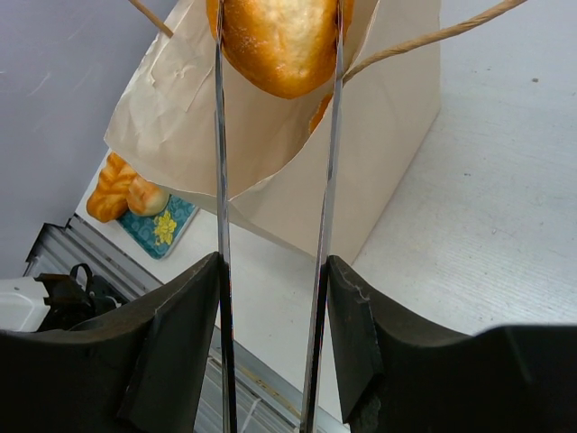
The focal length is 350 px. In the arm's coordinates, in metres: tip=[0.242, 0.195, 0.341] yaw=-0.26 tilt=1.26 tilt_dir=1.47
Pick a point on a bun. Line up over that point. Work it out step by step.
Bun: pixel (279, 42)
Going straight down, the gripper lands at: (401, 315)
Gap right in the picture ≈ 0.011 m, after correcting for the viewing angle (in raw pixels, the point is left of the landing spot)
Gap up in the picture ≈ 0.097 m
Picture right, in the arm's axes = (cos(yaw), sin(yaw)) = (cos(-0.26), sin(-0.26)) = (0.966, -0.257)
Picture up, in the arm's axes = (-sin(yaw), cos(yaw)) = (0.257, 0.966)
Move = gap right × picture right + gap up × picture up = 0.011 × (0.966, -0.257) + 0.097 × (0.257, 0.966) = (0.036, 0.091) m
Goal = tip + move = (0.242, 0.195) + (0.036, 0.091) = (0.278, 0.286) m
Length of the move = √(0.036² + 0.091²) = 0.098 m
Lined up to begin with (within 0.02 m)? 0.098 ≥ 0.02, so no
